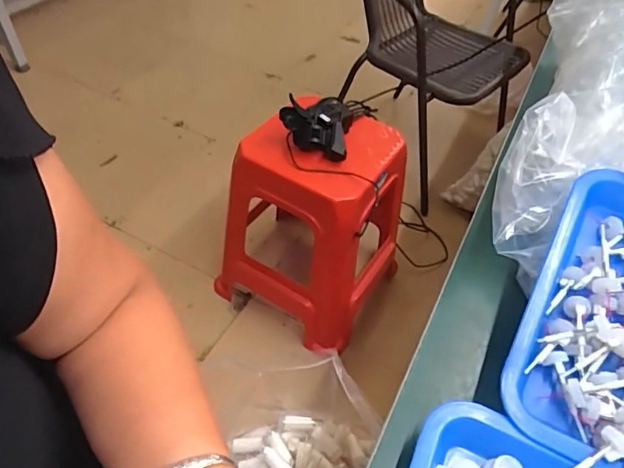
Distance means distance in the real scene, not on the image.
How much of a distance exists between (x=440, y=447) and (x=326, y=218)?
663 millimetres

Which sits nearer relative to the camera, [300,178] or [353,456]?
[353,456]

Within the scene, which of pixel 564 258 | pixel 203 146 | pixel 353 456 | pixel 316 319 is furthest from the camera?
pixel 203 146

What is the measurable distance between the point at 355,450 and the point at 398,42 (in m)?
1.284

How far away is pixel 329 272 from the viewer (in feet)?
3.536

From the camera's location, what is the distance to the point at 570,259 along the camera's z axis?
0.439 meters

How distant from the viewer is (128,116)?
197.9 cm

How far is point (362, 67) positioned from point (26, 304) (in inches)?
57.95

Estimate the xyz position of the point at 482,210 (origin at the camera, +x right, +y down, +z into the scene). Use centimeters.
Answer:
(18.1, -2.5, 51.6)

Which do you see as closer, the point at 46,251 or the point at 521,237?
the point at 46,251

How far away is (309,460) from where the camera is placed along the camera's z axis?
661 millimetres

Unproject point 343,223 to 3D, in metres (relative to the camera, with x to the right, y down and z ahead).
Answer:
(0.064, -0.022, 0.986)

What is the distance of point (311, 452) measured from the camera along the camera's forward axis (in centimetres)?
67.1

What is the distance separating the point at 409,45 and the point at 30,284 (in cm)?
152.4

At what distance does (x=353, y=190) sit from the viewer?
3.137ft

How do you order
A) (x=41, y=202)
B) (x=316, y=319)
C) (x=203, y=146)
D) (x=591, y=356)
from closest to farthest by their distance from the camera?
(x=41, y=202), (x=591, y=356), (x=316, y=319), (x=203, y=146)

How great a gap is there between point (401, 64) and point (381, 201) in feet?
1.493

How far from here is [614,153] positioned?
0.455 metres

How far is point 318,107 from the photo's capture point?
1.069 meters

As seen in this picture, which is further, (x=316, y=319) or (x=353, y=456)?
(x=316, y=319)

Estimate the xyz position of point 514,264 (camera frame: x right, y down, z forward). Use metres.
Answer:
(0.202, 0.031, 0.487)

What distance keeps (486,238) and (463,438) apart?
21.5cm

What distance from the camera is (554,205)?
0.466 meters
